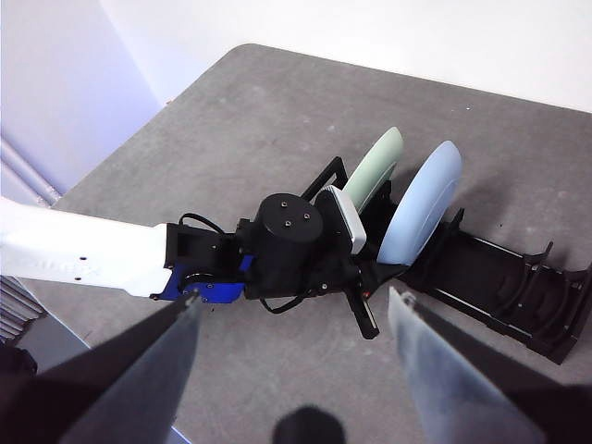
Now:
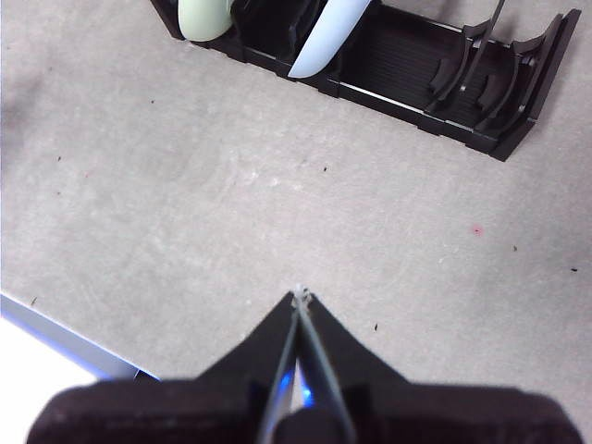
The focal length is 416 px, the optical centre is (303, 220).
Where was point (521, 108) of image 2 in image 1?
[566, 327]
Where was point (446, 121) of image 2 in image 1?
[509, 325]
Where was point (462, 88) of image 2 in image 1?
[520, 305]
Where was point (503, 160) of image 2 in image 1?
[559, 364]
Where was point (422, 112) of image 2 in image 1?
[489, 315]
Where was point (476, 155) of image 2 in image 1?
[535, 356]
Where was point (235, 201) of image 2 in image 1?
[336, 363]
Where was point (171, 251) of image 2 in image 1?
[282, 396]
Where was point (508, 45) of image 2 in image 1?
[560, 272]
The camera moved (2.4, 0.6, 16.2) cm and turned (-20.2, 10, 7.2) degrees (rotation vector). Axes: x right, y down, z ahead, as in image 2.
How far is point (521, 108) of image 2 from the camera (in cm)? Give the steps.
Match in image 1: (566, 327)
Lens distortion: small
Without the rotation = (566, 327) rotated by (20.2, -10, -7.2) degrees = (472, 149)
Parallax in x = 472 - 521 = -49 px
Pixels from centre = 472 - 303 = 169 px
Depth = (focal length × move right - pixels from centre × move ahead) / parallax = (416 × 2.4 - 169 × 16.2) / (-49) = (998.4 - 2737.8) / (-49) = -1739.4 / (-49) = 35.5 cm
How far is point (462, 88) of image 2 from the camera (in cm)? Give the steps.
Match in image 1: (520, 305)
Lens distortion: small
Without the rotation = (520, 305) rotated by (20.2, -10, -7.2) degrees = (434, 134)
Parallax in y = 134 - 88 = 46 px
Pixels from centre = 134 - 220 = -86 px
Depth = (focal length × move down - pixels from centre × move ahead) / parallax = (416 × 0.6 - (-86) × 16.2) / 46 = (249.6 - (-1393.2)) / 46 = 1642.8 / 46 = 35.7 cm
